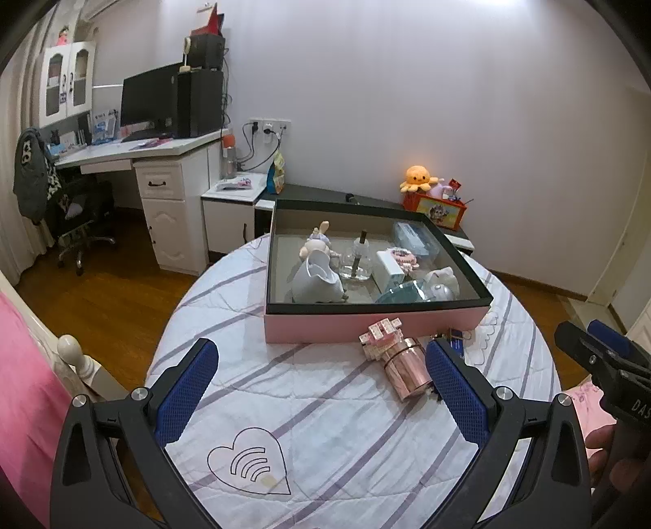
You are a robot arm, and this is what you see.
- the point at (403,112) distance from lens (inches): 45.0
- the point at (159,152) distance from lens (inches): 34.2
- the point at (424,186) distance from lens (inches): 46.9
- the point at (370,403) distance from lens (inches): 8.3
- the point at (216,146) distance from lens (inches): 46.3
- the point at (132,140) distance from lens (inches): 42.9
